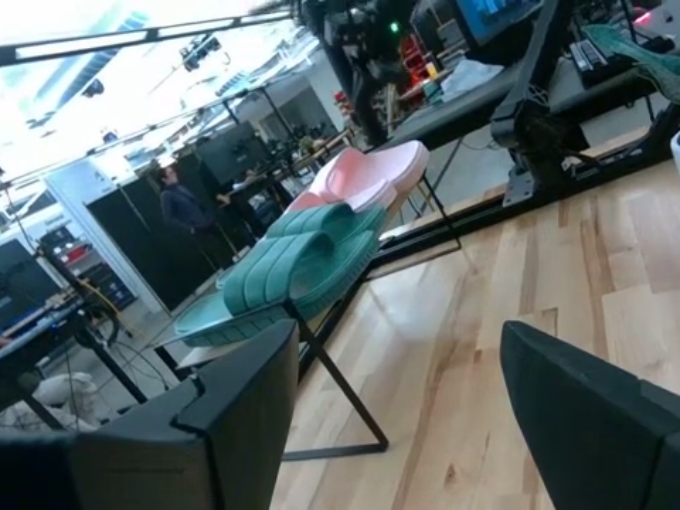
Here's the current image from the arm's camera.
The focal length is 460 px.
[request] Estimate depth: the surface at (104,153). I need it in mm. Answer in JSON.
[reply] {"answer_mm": 4635}
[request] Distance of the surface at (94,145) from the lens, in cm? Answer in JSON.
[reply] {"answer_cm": 459.2}
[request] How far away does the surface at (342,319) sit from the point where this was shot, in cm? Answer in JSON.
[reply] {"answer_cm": 76.5}
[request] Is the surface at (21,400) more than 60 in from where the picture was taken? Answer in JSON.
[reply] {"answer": true}
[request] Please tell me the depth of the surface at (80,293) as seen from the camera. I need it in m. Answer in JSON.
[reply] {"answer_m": 2.955}
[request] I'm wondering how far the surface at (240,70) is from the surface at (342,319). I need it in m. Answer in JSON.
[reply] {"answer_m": 4.668}
